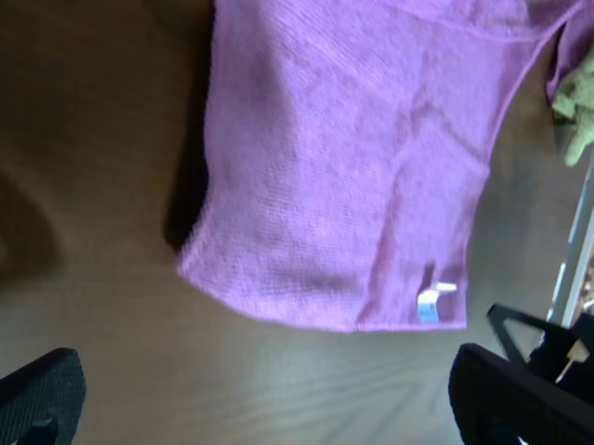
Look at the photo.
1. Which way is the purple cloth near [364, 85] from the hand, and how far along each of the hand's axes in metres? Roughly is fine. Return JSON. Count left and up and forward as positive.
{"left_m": -0.05, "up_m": 0.05, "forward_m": 0.14}
